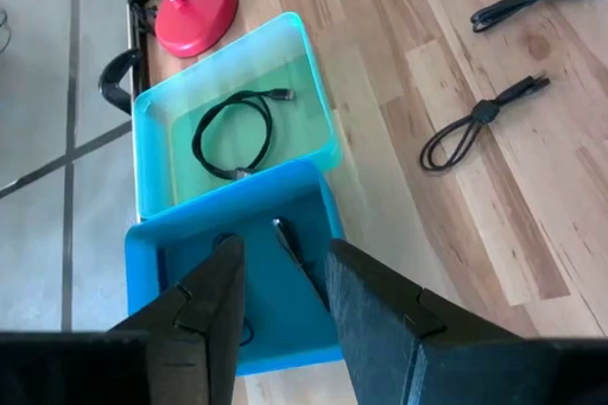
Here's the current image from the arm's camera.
Would the hand remain short of the blue bin at (286,192) following a 9 inches forward move along its axis? Reply YES or NO.
=> YES
The teal bin at (266,62) — how far ahead of the fingertips along the approach axis? Give it in inches.
=> 17.4
